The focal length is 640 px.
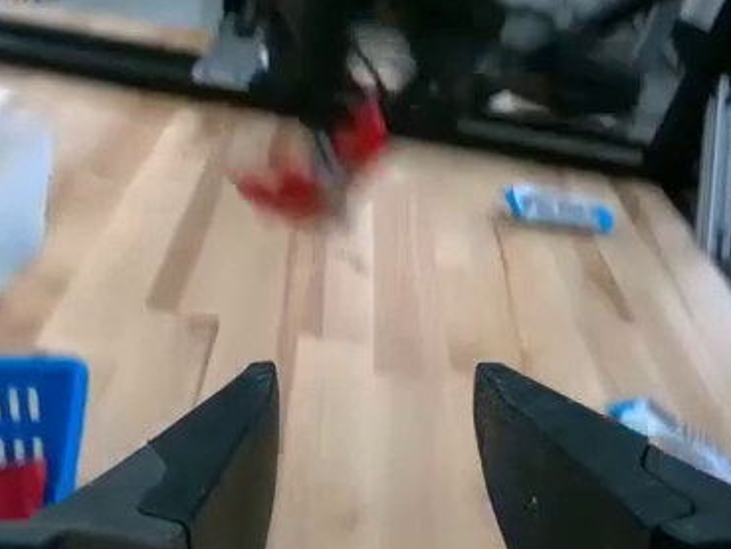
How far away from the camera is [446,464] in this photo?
309mm

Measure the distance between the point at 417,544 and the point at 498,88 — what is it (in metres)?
0.191

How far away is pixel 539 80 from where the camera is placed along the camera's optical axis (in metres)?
0.246

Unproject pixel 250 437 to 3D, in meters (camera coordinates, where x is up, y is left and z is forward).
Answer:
(-0.020, 0.014, 0.078)

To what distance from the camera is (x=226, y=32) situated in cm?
65.6

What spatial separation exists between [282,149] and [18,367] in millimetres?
336

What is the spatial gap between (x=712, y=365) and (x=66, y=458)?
0.381 metres

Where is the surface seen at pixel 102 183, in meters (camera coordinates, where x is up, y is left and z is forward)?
(0.064, 0.185, 0.437)

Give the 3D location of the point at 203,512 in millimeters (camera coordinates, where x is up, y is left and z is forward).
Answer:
(-23, 16, 60)

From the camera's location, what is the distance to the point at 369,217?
474mm

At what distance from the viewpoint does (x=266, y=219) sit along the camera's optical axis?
1.455 feet

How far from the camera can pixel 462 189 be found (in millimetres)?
539

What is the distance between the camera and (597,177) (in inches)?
24.08

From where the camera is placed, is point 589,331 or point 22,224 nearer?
point 22,224

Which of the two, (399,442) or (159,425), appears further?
(399,442)

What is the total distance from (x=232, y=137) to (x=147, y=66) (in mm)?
121

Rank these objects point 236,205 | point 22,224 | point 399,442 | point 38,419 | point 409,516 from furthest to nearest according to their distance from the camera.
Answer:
point 236,205 → point 22,224 → point 399,442 → point 409,516 → point 38,419

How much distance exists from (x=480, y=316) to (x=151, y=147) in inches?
11.04

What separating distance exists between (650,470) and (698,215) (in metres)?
0.551

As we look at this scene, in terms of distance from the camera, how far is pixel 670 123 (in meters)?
0.594

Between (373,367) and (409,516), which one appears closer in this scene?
(409,516)

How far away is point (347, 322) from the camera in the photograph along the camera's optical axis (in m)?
0.376

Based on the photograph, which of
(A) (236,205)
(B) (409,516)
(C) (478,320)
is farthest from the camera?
(A) (236,205)
